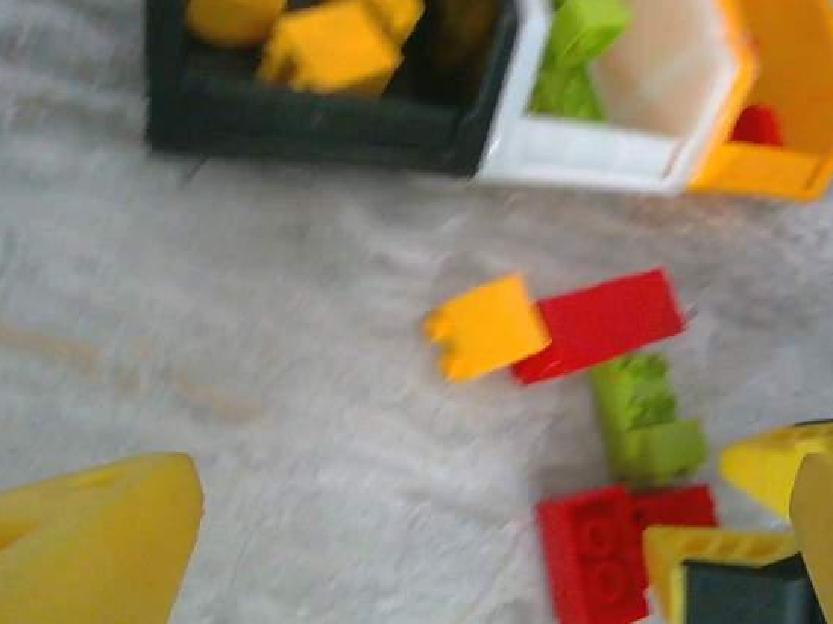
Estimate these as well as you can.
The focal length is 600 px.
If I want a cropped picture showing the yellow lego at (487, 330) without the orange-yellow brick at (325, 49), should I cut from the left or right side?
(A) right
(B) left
B
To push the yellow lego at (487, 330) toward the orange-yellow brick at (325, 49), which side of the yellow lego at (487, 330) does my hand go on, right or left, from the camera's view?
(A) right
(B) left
A
